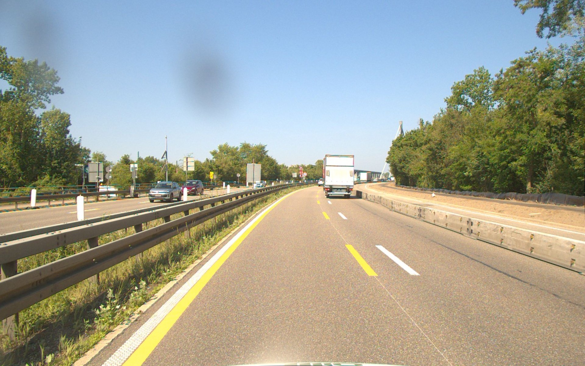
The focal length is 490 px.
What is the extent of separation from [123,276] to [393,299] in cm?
388

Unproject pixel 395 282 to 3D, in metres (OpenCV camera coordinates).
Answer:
(1.48, 1.48, 7.44)

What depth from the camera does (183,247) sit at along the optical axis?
10.6m

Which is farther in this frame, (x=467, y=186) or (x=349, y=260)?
(x=467, y=186)

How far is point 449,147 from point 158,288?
4884cm

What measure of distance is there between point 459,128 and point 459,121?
29.9 inches

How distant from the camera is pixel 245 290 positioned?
6804 mm

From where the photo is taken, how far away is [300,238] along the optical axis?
1276 centimetres

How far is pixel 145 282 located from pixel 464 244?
8.24 m

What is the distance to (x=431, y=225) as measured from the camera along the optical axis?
16.7 metres

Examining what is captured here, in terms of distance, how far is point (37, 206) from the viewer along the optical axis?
33.8 m

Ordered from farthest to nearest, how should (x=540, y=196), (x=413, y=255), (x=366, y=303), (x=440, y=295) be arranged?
1. (x=540, y=196)
2. (x=413, y=255)
3. (x=440, y=295)
4. (x=366, y=303)

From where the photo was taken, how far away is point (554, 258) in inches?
373

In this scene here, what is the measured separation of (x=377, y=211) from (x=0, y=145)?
4053 centimetres

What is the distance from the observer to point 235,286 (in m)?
7.09

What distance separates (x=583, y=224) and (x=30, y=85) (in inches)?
1953

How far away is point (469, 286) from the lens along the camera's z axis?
7.17 metres

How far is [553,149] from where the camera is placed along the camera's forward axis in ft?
109

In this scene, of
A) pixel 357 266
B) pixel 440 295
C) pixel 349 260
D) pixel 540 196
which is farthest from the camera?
pixel 540 196

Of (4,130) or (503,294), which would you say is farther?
(4,130)

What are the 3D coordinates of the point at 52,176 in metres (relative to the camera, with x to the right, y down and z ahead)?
(-24.44, -0.32, 49.08)

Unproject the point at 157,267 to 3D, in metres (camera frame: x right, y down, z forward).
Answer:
(-2.16, 1.29, 7.63)

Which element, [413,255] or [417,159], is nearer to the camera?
[413,255]
